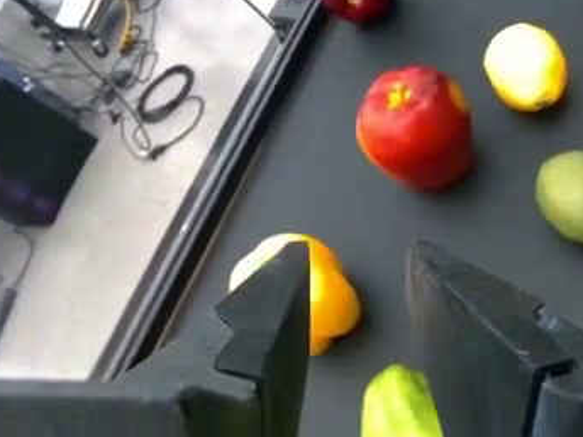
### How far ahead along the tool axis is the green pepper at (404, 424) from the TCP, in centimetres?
Close to 13.3 centimetres.

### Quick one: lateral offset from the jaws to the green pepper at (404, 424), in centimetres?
It's 4.2 centimetres right.

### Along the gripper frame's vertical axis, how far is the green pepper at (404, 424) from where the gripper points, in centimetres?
Move the gripper 16.8 centimetres down.

